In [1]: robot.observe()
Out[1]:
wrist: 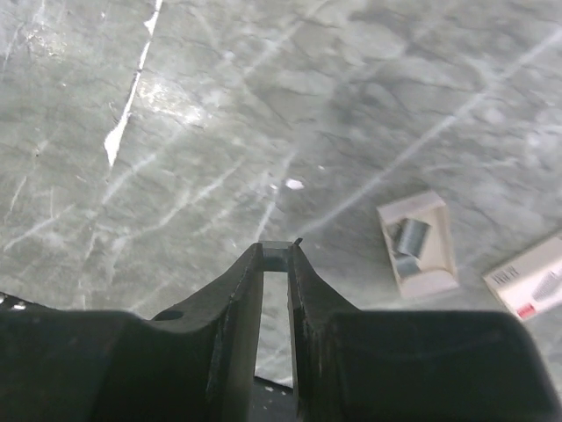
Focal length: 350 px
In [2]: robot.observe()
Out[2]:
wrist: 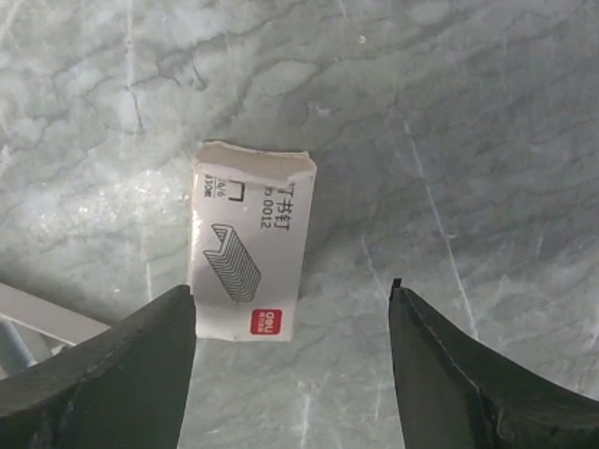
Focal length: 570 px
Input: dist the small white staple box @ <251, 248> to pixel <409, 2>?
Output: 0.073 m
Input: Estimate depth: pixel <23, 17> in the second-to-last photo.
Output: 0.139 m
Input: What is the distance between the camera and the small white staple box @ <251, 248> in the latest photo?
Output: 0.149 m
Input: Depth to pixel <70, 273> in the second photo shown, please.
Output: 0.173 m
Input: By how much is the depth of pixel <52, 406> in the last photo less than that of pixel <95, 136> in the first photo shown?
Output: 0.087 m
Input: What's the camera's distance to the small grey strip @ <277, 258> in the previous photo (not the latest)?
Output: 0.151 m
